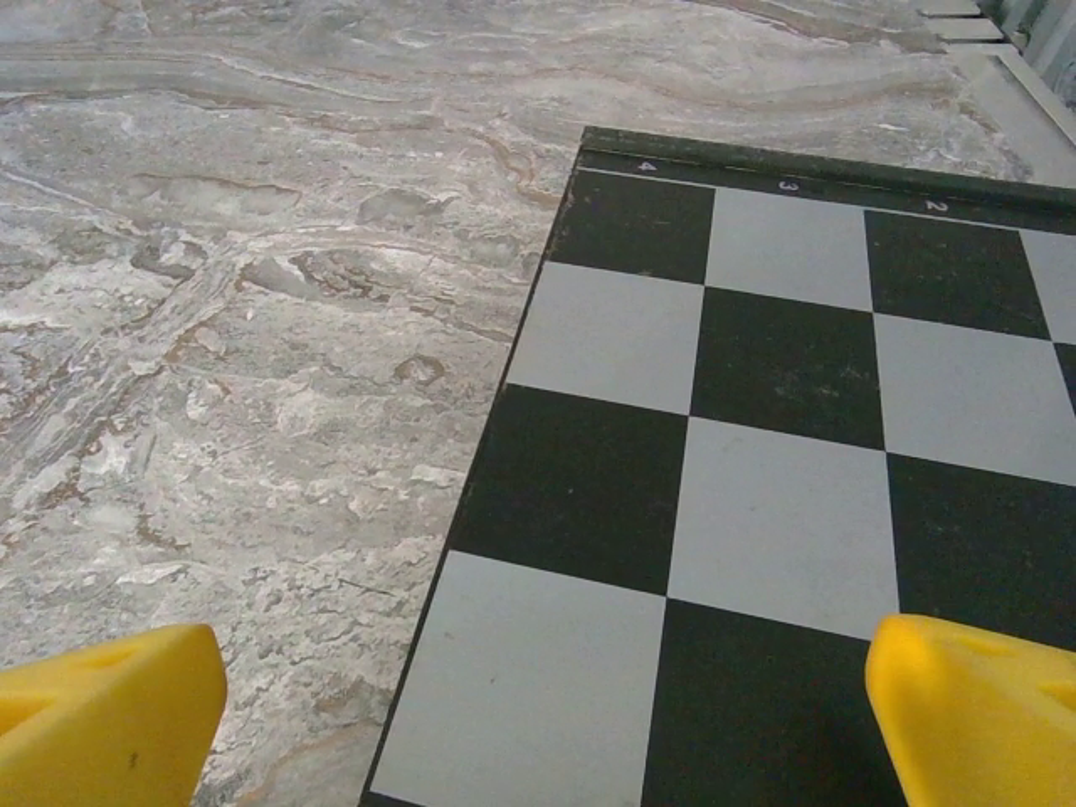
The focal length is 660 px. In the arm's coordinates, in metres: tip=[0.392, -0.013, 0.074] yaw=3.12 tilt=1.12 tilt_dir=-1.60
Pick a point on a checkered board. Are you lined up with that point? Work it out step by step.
Checkered board: pixel (782, 424)
Where the gripper would land if lowered vertically: (547, 685)
Error right in the picture: about 0.050 m
Error up in the picture: about 0.050 m
Picture right, in the arm's axes = (cos(yaw), sin(yaw)) = (cos(3.12), sin(3.12)) = (-1.000, 0.022)
Picture up, in the arm's axes = (-sin(yaw), cos(yaw)) = (-0.022, -1.000)
Move = error right * picture right + error up * picture up = 0.050 * (-1.000, 0.022) + 0.050 * (-0.022, -1.000) = (-0.051, -0.049) m
Goal = tip + move = (0.392, -0.013) + (-0.051, -0.049) = (0.341, -0.062) m
Length of the move = sqrt((-0.051)^2 + (-0.049)^2) = 0.071 m
Lined up (within 0.02 m)? 0.071 >= 0.02, so no
